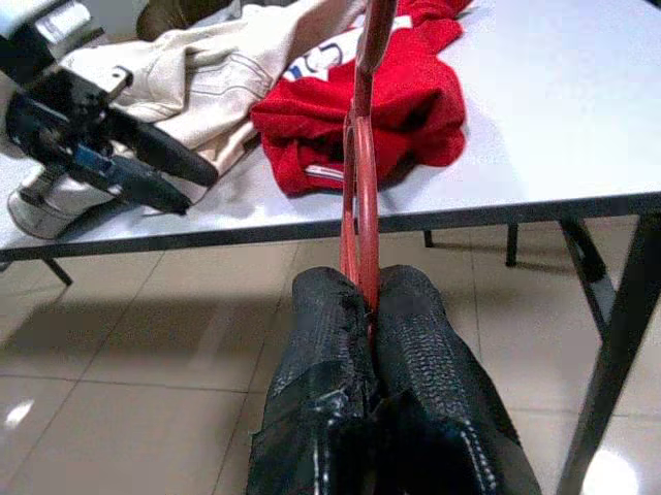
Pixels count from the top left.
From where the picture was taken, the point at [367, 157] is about 9 centimeters away.
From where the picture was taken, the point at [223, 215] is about 34 centimeters away.
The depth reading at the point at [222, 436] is 97 centimeters.
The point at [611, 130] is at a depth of 30 centimeters.
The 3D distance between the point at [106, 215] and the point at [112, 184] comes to 15 centimeters.
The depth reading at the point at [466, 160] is 31 centimeters.
